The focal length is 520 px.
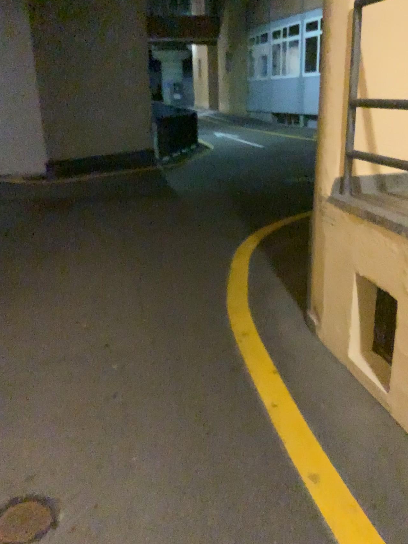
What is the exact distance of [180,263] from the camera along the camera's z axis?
4.52 m

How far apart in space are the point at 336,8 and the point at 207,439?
2.17 metres

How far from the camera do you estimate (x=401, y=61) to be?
2690 millimetres

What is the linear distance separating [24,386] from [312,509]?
5.27 feet

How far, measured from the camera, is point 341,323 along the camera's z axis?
2913 mm

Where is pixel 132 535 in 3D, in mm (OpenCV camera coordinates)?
(-248, 911, 1800)

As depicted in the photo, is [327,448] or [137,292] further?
[137,292]

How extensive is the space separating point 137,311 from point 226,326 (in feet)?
2.17

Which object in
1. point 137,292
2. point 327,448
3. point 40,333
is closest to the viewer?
point 327,448

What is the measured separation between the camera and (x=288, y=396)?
2.58 m

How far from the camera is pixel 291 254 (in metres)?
4.65

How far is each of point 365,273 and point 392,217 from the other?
356 mm

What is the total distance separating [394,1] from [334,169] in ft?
2.85

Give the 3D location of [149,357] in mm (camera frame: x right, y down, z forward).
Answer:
(-316, 493, 2997)

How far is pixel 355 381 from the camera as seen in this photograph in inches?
105

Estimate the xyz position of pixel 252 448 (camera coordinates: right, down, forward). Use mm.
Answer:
(208, 756, 2212)

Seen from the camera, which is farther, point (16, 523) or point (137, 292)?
point (137, 292)

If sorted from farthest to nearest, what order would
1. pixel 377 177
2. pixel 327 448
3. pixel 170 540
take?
pixel 377 177 → pixel 327 448 → pixel 170 540

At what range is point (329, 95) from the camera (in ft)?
8.97

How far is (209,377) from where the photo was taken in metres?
2.78

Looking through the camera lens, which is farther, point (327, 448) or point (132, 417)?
point (132, 417)

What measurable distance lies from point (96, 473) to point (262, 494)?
67cm

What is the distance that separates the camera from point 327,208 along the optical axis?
2869mm
